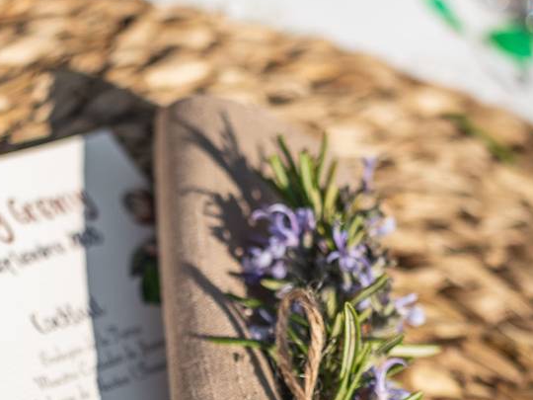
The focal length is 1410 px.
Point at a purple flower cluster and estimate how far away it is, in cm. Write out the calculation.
Position in the image: (277, 240)
Edge pixels: (252, 280), (299, 208)
Size in the image = √((299 - 252)² + (280 - 208)²) = 86 px
Real size ≈ 2.3 cm
Distance from the camera = focal length · real size / size in the image = 1410 · 2.3 / 86 = 37.7 cm
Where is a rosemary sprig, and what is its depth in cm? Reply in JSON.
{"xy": [346, 297], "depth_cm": 37.8}
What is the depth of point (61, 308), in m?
0.401
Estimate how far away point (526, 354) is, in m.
0.446
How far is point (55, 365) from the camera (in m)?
0.388
